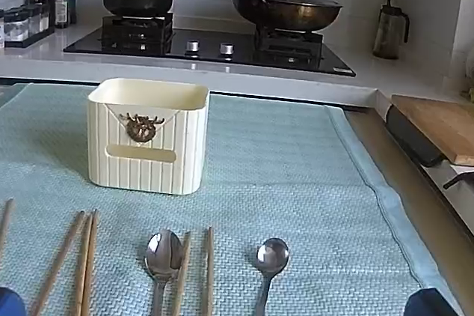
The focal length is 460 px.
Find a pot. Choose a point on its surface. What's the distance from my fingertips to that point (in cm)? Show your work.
Where the fingertips would meet: at (216, 280), depth ≈ 12.9 cm
Pot: at (284, 8), depth ≈ 114.8 cm
Forward = object depth - fingertip depth = 114.8 - 12.9 = 101.9 cm
Right of the fingertips ≈ 18.5 cm
Down from the fingertips ≈ -41.3 cm
Straight-line distance = √(forward² + right² + down²) = √(101.9² + 18.5² + (-41.3)²) = 111.5 cm
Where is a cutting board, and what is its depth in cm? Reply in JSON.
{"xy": [466, 133], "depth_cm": 74.4}
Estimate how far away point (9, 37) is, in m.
1.141
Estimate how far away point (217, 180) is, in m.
0.692
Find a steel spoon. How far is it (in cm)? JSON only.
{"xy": [271, 258], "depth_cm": 50.1}
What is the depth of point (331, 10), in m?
1.184
